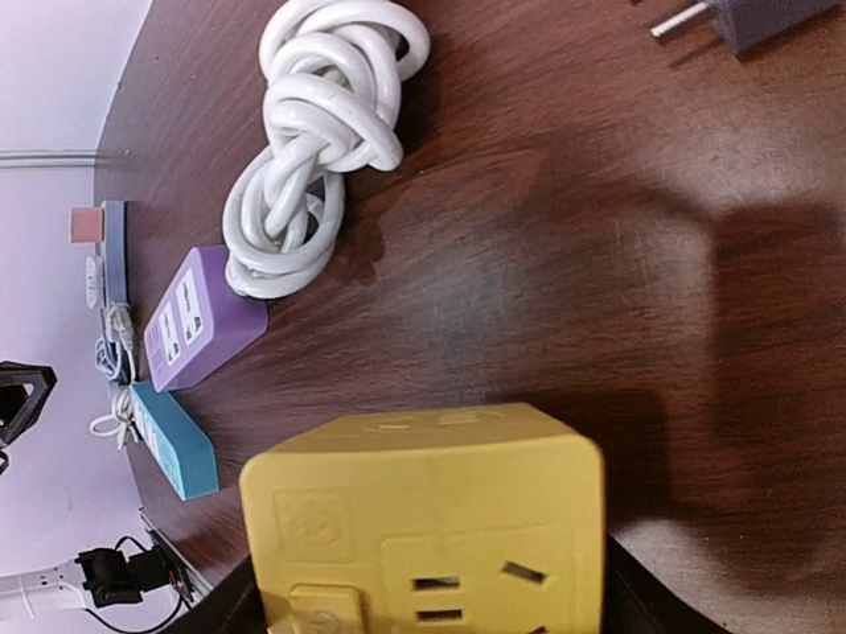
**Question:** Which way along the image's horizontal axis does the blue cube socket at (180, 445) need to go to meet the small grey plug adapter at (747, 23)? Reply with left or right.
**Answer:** right

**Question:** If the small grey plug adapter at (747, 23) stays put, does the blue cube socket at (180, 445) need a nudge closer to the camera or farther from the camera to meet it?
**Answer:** closer

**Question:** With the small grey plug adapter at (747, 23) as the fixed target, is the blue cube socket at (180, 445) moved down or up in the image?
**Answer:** up

